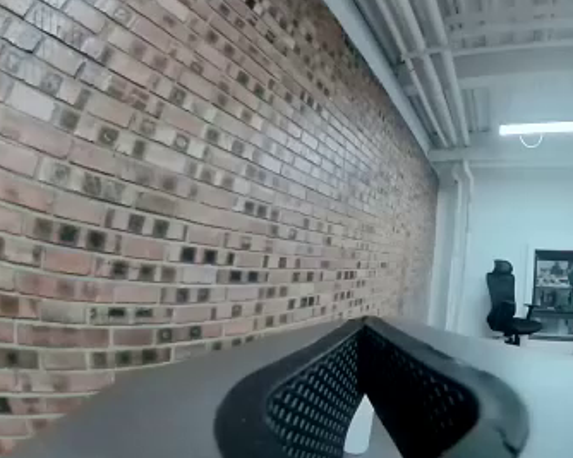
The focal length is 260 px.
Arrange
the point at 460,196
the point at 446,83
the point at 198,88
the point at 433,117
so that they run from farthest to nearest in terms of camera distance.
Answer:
1. the point at 460,196
2. the point at 433,117
3. the point at 446,83
4. the point at 198,88

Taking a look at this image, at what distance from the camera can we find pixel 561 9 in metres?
0.661

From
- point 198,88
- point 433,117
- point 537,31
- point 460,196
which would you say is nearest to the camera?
point 198,88

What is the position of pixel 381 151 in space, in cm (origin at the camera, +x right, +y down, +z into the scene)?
(68.4, -56.6, 175.1)

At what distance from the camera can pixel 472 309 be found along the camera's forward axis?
2.830 metres

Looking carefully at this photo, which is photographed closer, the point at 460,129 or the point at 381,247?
the point at 381,247

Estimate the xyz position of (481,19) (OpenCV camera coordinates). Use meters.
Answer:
(1.268, -1.461, 1.076)

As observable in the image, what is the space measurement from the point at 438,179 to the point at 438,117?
1401mm

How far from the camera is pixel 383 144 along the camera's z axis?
1755 millimetres

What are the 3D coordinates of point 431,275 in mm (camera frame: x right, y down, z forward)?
(1965, 721, 3250)

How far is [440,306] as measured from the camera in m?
3.176

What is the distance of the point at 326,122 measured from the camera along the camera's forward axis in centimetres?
123.6

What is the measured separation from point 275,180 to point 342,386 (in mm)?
973

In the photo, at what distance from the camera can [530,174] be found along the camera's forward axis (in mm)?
2415

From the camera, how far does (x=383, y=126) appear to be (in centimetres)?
173.1

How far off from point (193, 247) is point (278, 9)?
1.000 m

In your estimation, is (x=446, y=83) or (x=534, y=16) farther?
(x=446, y=83)

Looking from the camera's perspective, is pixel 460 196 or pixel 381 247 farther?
pixel 460 196

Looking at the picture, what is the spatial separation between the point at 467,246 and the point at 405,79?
7.576ft

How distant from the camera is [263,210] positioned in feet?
3.327

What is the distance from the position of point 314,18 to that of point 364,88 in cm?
59.9

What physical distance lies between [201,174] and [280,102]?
453 millimetres

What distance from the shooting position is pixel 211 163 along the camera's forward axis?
2.749 ft
